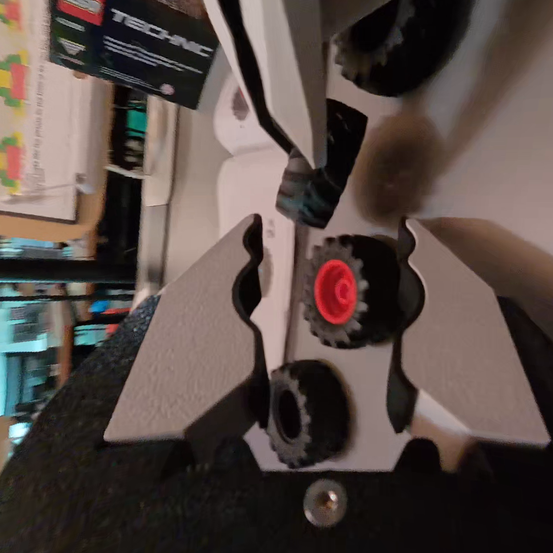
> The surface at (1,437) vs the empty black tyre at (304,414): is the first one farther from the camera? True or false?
True.
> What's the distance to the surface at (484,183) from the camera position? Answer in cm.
Roughly 12.6 centimetres.
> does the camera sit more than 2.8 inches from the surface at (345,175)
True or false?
True.
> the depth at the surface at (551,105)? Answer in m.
Roughly 0.105 metres.
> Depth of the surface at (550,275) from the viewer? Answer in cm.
Roughly 10.7 centimetres.
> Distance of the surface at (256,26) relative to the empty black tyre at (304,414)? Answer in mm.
Roughly 168 millimetres.
